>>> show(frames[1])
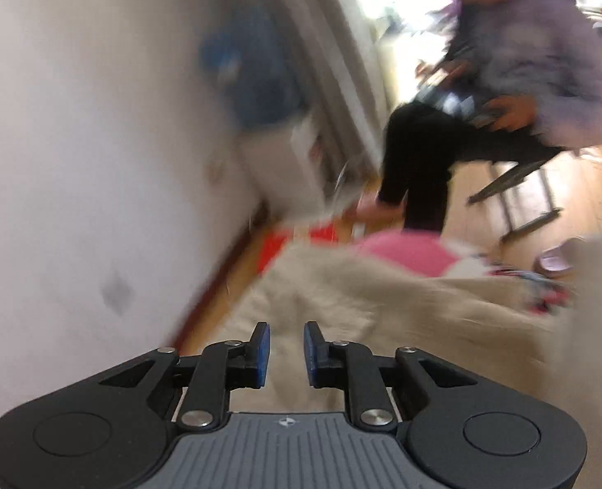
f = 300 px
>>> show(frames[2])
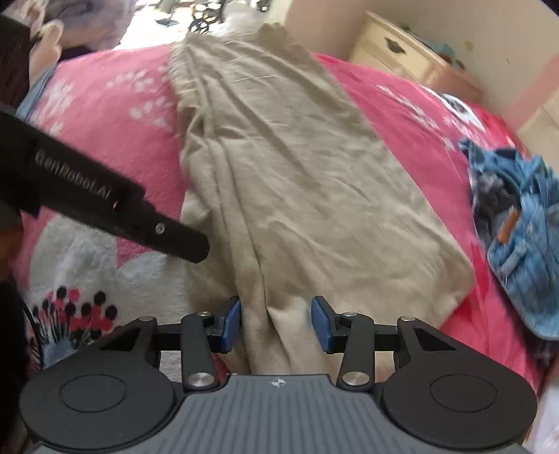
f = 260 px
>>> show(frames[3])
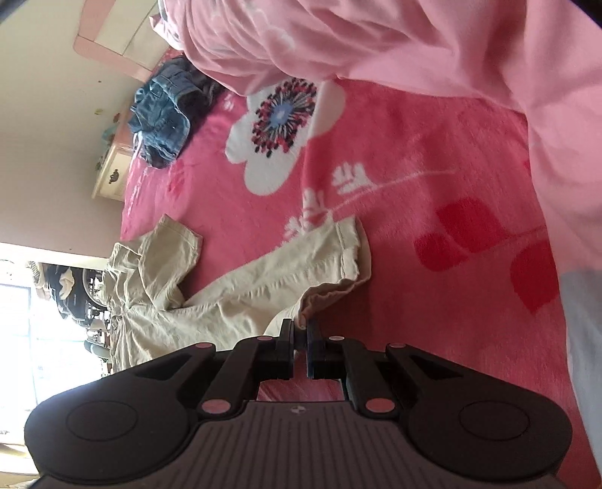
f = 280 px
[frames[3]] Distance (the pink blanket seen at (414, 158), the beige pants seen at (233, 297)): 25.4 centimetres
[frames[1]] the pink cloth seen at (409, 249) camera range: 28.1 centimetres
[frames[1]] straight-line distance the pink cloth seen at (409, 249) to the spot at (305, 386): 17.7 centimetres
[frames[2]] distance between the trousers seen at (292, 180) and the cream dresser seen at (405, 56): 104.7 centimetres
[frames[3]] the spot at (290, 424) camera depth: 5.1 centimetres
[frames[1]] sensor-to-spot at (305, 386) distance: 15.7 centimetres
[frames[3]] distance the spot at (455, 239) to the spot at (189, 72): 57.4 centimetres
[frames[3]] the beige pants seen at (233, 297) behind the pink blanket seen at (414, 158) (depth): 12.5 centimetres
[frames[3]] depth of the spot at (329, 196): 26.6 centimetres
